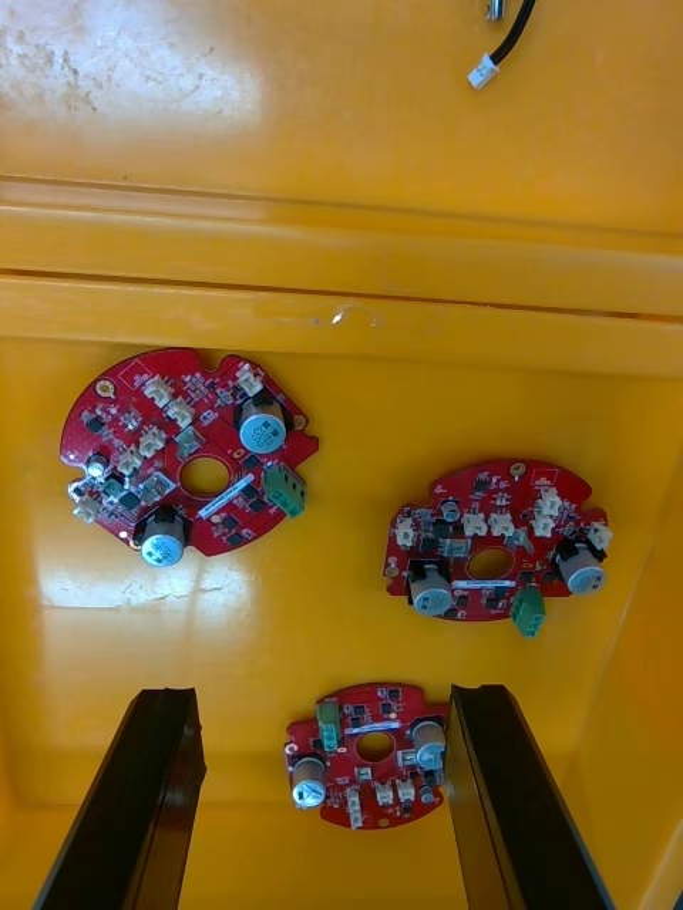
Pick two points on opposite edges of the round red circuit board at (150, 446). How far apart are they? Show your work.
True size ≈ 8.7 cm
Endpoints: (63, 436), (298, 464)
Size in the image = √((298 - 63)² + (464 - 436)²) = 237 px
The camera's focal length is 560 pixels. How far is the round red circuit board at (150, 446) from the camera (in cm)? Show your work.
Depth = focal length × true size / size in the image = 560 × 8.7 / 237 = 20.6 cm
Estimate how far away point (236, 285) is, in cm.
13.5
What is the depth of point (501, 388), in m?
0.216
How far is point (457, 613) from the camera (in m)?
0.256
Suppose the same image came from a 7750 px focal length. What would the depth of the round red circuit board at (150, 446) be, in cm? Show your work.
Depth = focal length × true size / size in the image = 7750 × 8.7 / 237 = 284.5 cm
